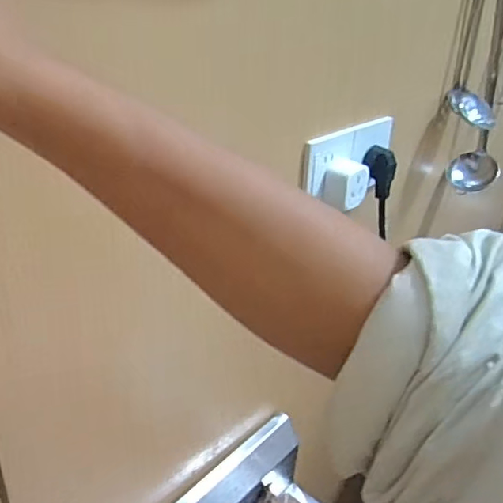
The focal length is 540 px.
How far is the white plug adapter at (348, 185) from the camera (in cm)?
61.1
